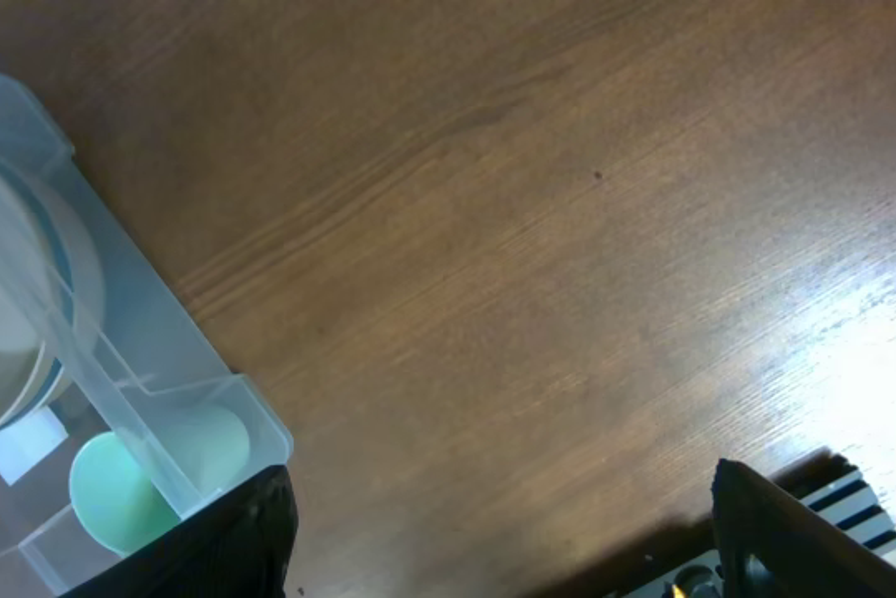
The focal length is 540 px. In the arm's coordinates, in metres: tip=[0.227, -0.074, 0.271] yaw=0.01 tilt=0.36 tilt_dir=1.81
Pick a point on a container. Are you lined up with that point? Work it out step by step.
Container: at (121, 334)
Where the gripper would land: (529, 317)
Offset right in the picture ≈ -0.307 m
Offset up in the picture ≈ -0.018 m
Picture right, in the arm's axes = (cos(yaw), sin(yaw)) = (cos(0.01), sin(0.01)) = (1.000, 0.010)
Picture up, in the arm's axes = (-sin(yaw), cos(yaw)) = (-0.010, 1.000)
Move = offset right · picture right + offset up · picture up = -0.307 · (1.000, 0.010) + (-0.018) · (-0.010, 1.000) = (-0.307, -0.021) m
Target = tip + move = (0.227, -0.074) + (-0.307, -0.021) = (-0.080, -0.095) m
Length of the move = √((-0.307)² + (-0.021)²) = 0.308 m
Lined up (within 0.02 m)? 0.308 ≥ 0.02, so no
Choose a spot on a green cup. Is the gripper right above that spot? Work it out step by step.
Green cup: at (125, 514)
Where the gripper would land: (529, 317)
Offset right in the picture ≈ -0.256 m
Offset up in the picture ≈ -0.122 m
Picture right, in the arm's axes = (cos(yaw), sin(yaw)) = (cos(0.01), sin(0.01)) = (1.000, 0.010)
Picture up, in the arm's axes = (-sin(yaw), cos(yaw)) = (-0.010, 1.000)
Move = offset right · picture right + offset up · picture up = -0.256 · (1.000, 0.010) + (-0.122) · (-0.010, 1.000) = (-0.255, -0.125) m
Target = tip + move = (0.227, -0.074) + (-0.255, -0.125) = (-0.028, -0.199) m
Length of the move = √((-0.255)² + (-0.125)²) = 0.284 m
Lined up (within 0.02 m)? 0.284 ≥ 0.02, so no
